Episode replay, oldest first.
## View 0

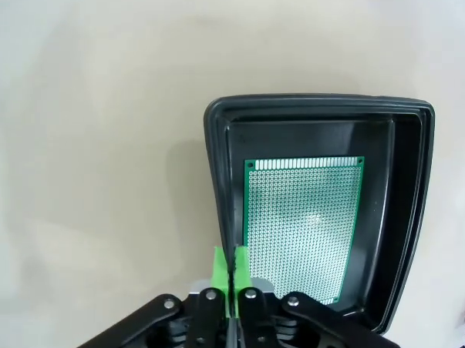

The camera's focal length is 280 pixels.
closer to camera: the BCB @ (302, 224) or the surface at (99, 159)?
It's the surface at (99, 159).
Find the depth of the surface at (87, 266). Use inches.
6.6 in from the camera.
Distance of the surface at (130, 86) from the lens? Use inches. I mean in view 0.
That's 5.6 in.
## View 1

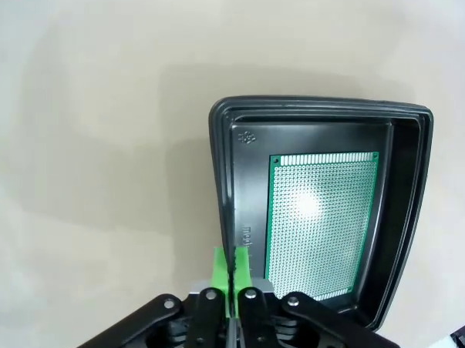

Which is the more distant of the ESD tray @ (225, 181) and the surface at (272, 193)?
My answer is the surface at (272, 193).
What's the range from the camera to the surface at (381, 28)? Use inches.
I'd estimate 5.8 in.
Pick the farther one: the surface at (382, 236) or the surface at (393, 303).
Farther: the surface at (393, 303)
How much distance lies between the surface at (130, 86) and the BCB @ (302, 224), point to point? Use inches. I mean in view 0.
About 5.3 in apart.
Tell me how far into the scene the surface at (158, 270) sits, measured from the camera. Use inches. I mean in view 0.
Estimated at 6.8 in.
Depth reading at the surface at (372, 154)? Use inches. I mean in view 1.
The surface at (372, 154) sits about 6.2 in away.
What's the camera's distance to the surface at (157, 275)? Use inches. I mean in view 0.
6.9 in from the camera.
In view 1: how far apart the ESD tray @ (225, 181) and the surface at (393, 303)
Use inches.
Estimated: 9.7 in.
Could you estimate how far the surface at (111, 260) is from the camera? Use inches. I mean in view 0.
The camera is 6.6 in from the surface at (111, 260).
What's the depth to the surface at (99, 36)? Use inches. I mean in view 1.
It's 5.1 in away.
